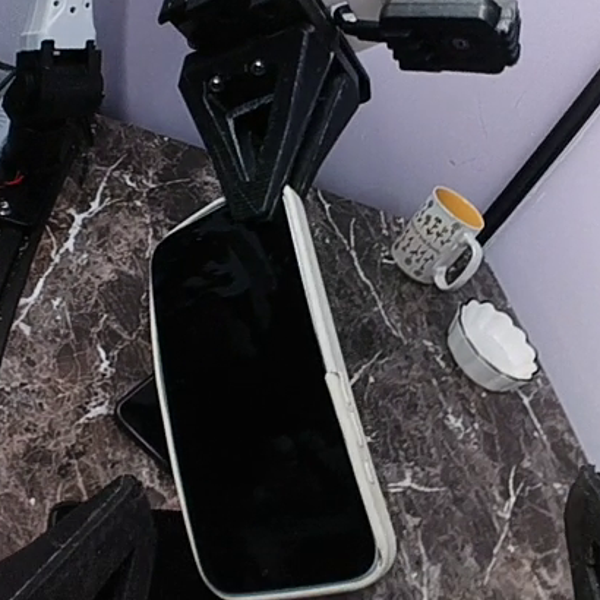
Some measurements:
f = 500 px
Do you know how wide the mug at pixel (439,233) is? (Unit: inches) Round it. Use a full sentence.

The width across the mug at pixel (439,233) works out to 5 inches.

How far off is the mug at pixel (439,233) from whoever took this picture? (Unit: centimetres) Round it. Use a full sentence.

Seen from the camera, the mug at pixel (439,233) lies at a depth of 67 centimetres.

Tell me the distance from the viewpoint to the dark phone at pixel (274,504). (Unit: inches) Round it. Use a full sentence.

From where the picture was taken, the dark phone at pixel (274,504) is about 6 inches away.

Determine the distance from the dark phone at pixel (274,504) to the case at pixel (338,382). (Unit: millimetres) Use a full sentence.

As the crow flies, the dark phone at pixel (274,504) to the case at pixel (338,382) is 46 millimetres.

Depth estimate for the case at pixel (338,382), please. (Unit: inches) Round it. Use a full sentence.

The case at pixel (338,382) has a depth from the camera of 6 inches.

